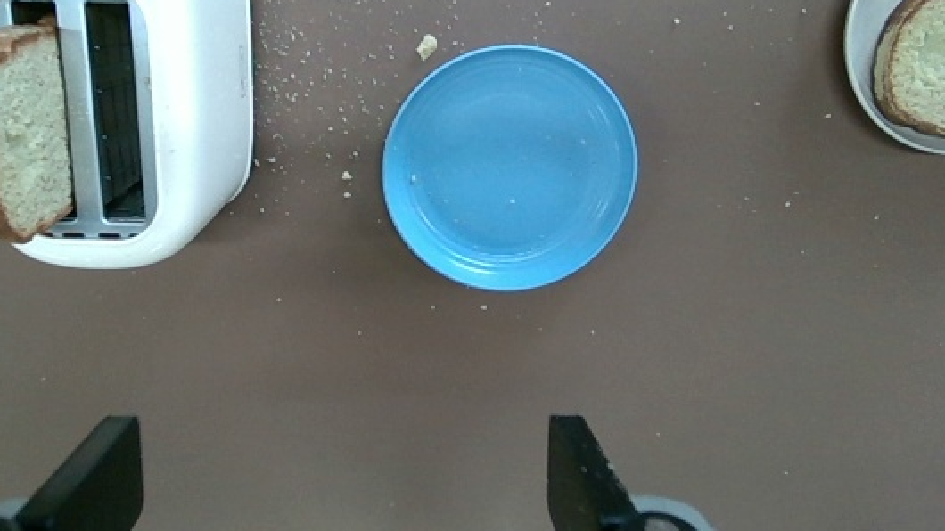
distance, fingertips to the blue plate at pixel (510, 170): 41 cm.
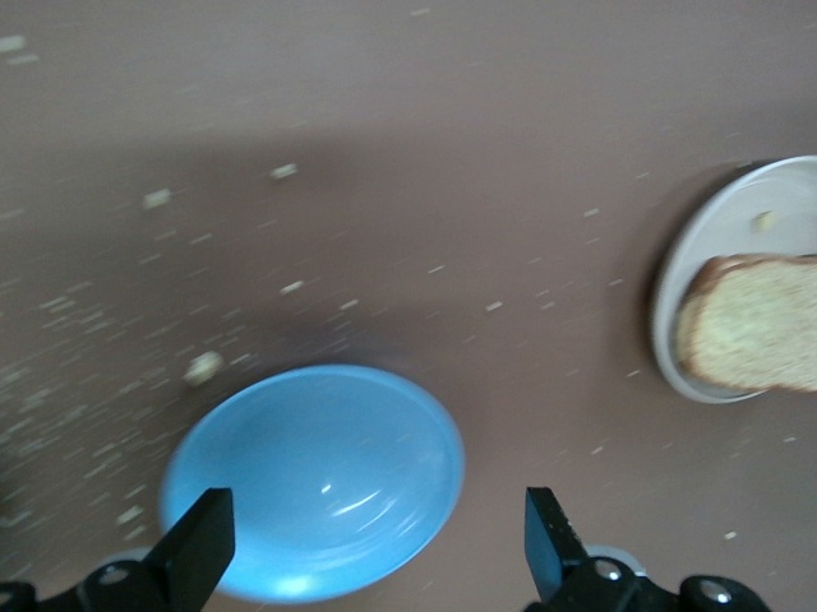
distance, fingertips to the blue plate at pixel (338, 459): 20 cm.
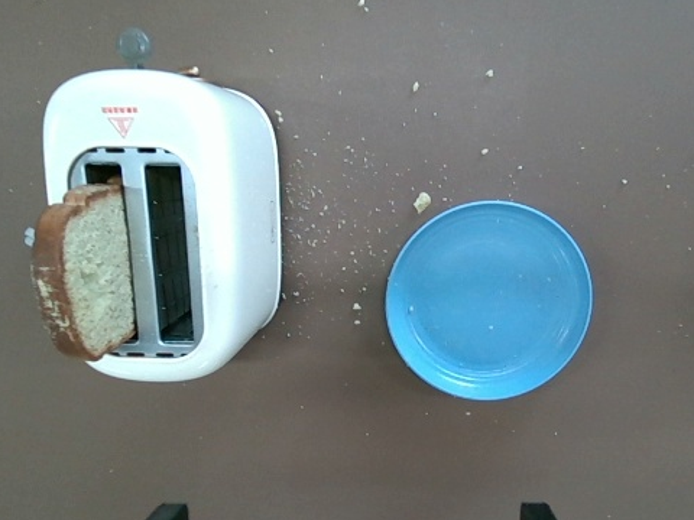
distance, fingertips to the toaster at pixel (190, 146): 29 cm.
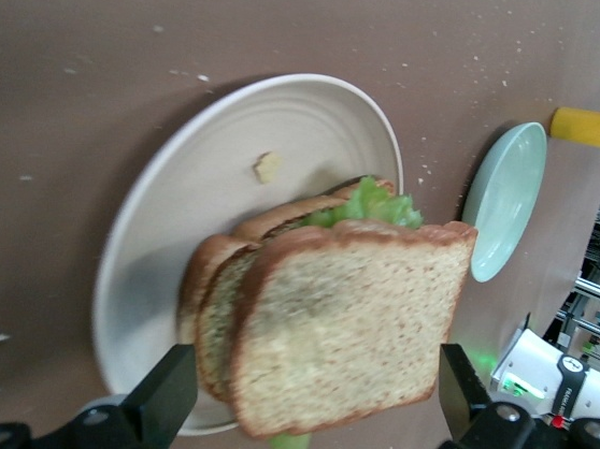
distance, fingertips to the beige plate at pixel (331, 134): 13 cm.
